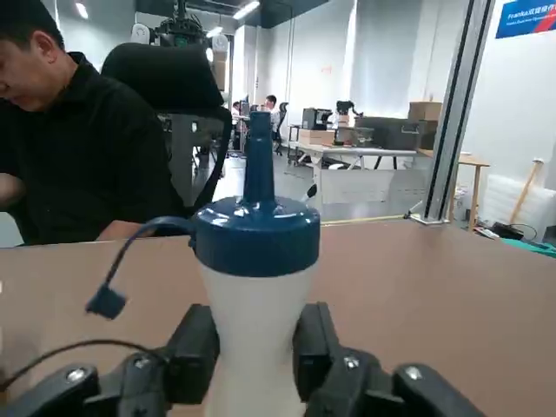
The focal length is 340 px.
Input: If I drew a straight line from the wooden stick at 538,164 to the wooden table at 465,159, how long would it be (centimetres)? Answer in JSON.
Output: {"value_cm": 107.8}
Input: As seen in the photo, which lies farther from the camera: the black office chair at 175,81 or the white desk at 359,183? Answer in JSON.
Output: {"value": "white desk"}
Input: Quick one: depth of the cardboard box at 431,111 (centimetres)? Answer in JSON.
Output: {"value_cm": 268.4}
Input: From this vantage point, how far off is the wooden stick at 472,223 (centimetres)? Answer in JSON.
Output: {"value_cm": 255.1}
